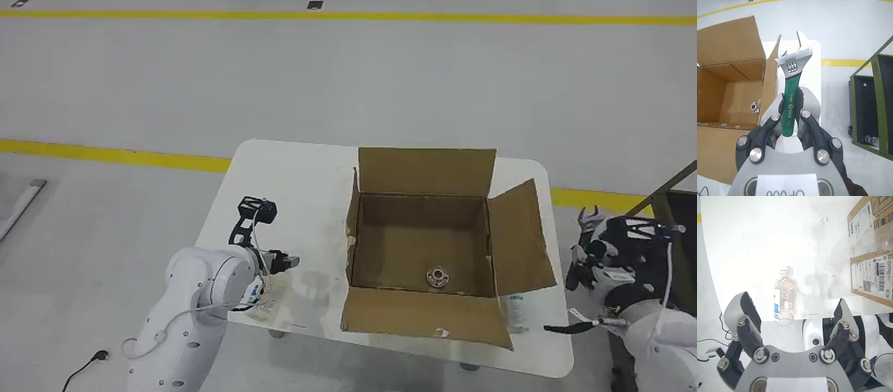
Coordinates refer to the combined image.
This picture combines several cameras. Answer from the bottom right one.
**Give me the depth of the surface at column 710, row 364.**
Approximately 1212 mm

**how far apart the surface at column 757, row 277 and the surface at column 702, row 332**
Approximately 1524 mm

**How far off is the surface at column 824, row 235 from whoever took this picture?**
Approximately 267 mm

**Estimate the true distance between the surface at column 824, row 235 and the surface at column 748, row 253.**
Approximately 251 mm

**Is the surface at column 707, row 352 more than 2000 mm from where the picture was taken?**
No

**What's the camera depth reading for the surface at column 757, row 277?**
Approximately 306 mm

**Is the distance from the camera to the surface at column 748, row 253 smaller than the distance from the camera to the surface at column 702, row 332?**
Yes

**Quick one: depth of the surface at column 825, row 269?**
Approximately 285 mm

